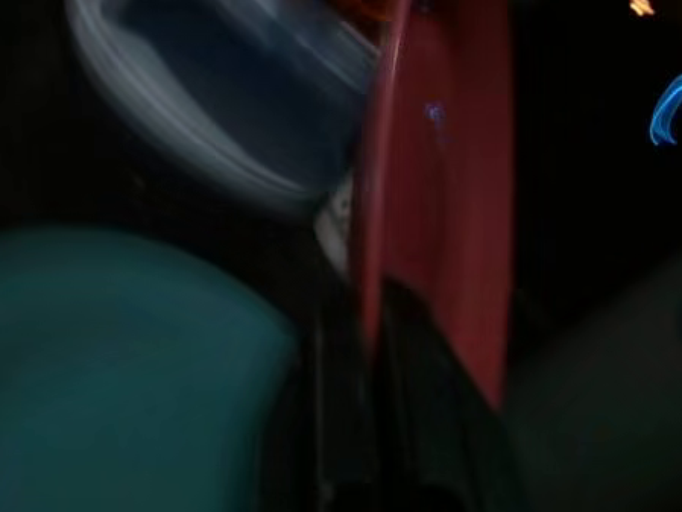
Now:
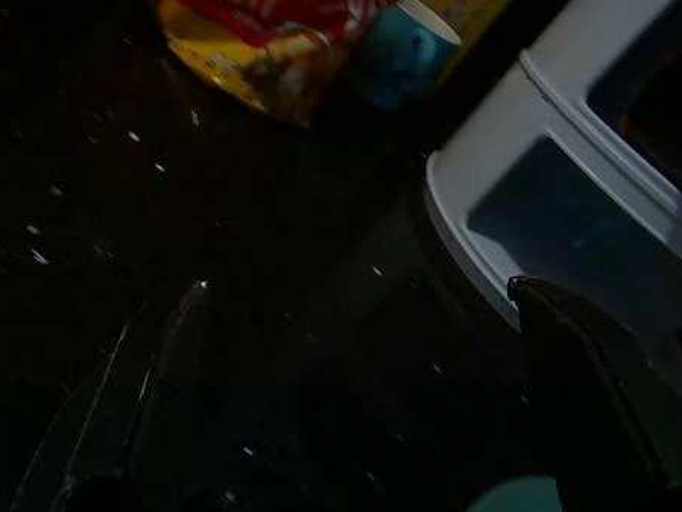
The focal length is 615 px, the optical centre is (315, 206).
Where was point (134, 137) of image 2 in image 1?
out of view
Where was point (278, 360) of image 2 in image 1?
out of view
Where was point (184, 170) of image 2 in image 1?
out of view
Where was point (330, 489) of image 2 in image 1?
out of view
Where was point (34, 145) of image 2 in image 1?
out of view
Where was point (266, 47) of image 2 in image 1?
out of view
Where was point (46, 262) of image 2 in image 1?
out of view
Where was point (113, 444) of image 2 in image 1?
on the gripper
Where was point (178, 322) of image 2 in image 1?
on the gripper
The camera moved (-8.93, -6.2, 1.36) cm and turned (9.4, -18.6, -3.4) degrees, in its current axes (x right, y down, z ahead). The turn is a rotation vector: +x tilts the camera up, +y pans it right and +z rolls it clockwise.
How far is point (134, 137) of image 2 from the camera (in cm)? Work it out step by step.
In image 1: out of view, so can't triangulate
Estimated depth ~ 28.4 cm
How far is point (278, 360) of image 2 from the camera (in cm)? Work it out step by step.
In image 1: out of view, so can't triangulate
Estimated depth ~ 22.8 cm
